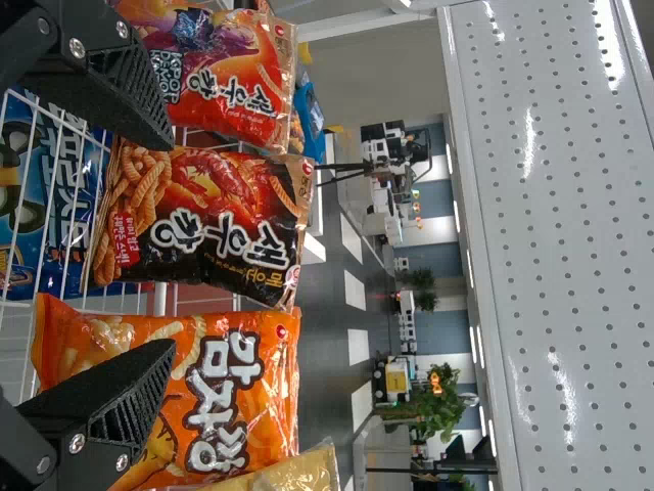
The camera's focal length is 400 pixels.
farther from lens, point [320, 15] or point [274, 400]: Point [320, 15].
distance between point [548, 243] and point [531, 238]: 1.5 cm.
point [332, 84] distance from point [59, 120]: 191.4 cm.
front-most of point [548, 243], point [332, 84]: Point [548, 243].
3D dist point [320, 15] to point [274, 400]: 188.9 cm.
